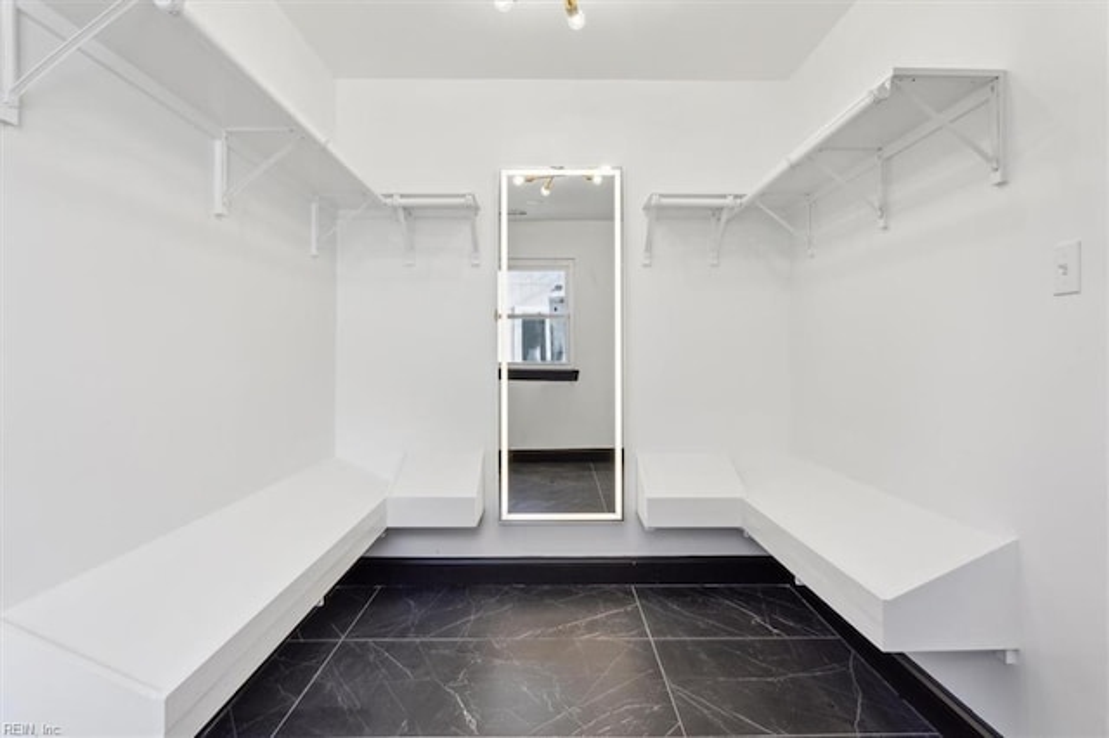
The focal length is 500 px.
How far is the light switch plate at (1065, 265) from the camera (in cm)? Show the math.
Endpoints: (1067, 241), (1067, 295)
Physical size ≈ 11.7 cm
Size in pixels = 295 - 241 = 54 px
Depth = focal length * physical size / size in pixels = 500 * 11.7 / 54 = 108.3 cm
